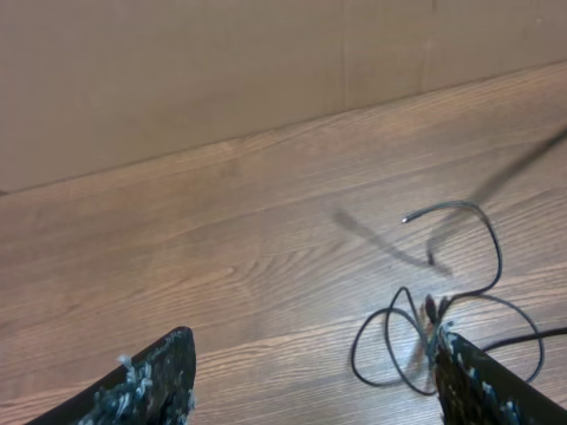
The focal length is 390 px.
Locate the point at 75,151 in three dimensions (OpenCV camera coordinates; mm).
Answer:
(-369, -108, 718)

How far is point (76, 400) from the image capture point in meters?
0.06

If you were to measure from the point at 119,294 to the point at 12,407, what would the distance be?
20.7cm

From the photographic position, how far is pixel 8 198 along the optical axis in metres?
0.78

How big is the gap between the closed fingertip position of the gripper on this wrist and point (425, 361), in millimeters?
491

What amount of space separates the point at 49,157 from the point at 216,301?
0.41 meters

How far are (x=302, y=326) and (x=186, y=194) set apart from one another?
0.32m

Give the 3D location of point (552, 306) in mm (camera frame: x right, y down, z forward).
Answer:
(384, 135, 511)

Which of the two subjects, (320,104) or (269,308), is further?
(320,104)

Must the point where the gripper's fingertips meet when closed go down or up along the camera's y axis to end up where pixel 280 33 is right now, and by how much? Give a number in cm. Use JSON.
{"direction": "up", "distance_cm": 29.8}

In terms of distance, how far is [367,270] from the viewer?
1.920 ft

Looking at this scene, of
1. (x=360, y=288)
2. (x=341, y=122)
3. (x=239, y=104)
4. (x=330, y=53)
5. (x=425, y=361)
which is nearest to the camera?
(x=425, y=361)

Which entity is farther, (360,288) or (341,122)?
(341,122)

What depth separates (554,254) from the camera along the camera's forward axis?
541 mm

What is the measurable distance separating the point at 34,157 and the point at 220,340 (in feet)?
1.54

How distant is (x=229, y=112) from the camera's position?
2.265 ft

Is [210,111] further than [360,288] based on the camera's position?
Yes

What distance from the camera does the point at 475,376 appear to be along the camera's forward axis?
7.0 centimetres

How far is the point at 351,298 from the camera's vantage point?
0.57 m

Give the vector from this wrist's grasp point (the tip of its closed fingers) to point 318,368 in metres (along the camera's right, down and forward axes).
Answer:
(0.041, 0.187, 0.442)

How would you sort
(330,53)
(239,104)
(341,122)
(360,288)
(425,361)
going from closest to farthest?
(425,361), (360,288), (330,53), (239,104), (341,122)

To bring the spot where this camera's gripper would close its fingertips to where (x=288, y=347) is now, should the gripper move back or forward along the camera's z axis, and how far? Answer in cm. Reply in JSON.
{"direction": "forward", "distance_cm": 46.2}

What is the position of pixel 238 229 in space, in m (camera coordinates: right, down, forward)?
(-0.075, 0.029, 0.660)

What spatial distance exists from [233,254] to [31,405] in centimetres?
35.9

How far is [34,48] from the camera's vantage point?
1.776 feet

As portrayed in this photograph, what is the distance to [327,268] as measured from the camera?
0.60m

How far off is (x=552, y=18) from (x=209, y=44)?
572 millimetres
